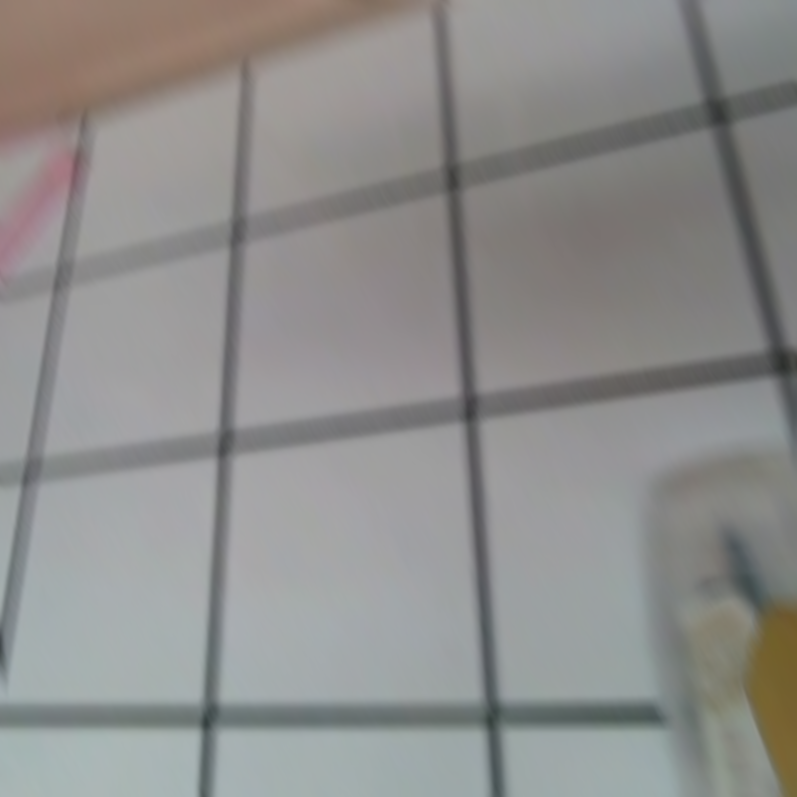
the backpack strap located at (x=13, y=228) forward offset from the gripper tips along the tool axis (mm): 344
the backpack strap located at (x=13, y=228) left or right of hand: left
